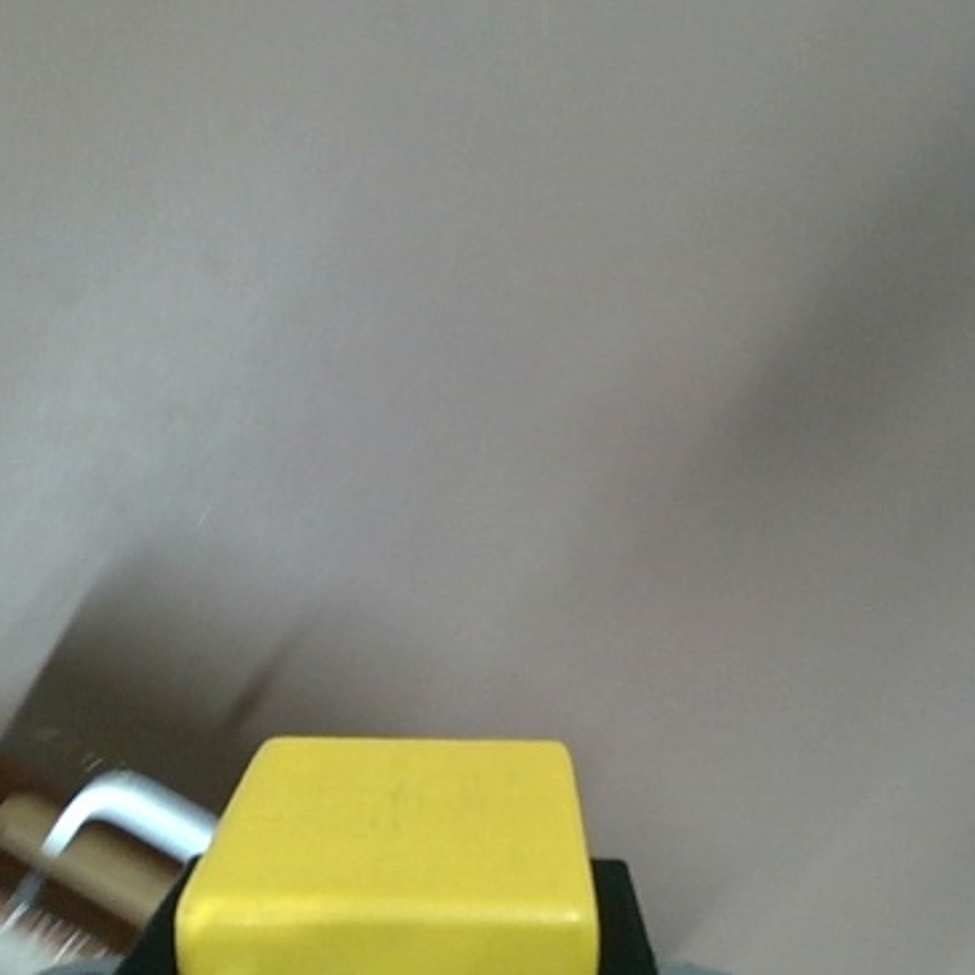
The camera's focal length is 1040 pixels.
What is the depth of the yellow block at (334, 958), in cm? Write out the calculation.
Actual size ≈ 5.1 cm
Edge pixels: (180, 958), (597, 958)
Size in pixels = 597 - 180 = 417 px
Depth = focal length * actual size / size in pixels = 1040 * 5.1 / 417 = 12.7 cm
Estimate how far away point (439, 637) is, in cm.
52.0
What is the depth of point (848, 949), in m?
0.562
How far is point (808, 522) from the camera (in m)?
0.510
